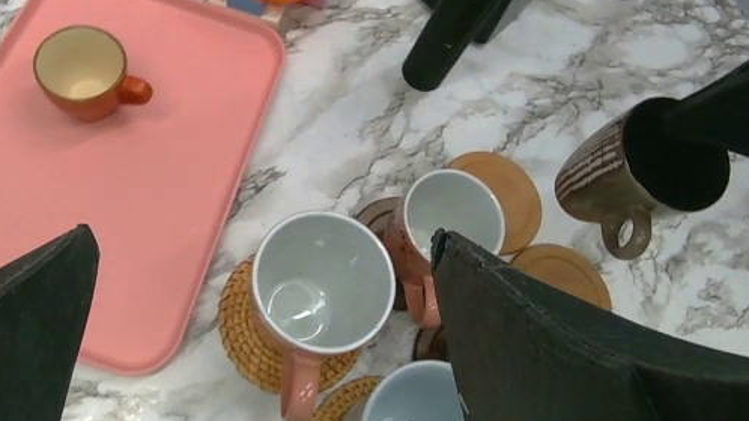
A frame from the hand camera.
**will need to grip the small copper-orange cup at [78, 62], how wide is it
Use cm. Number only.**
6.2

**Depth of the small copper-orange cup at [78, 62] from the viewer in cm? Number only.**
42.5

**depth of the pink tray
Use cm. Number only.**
43.7

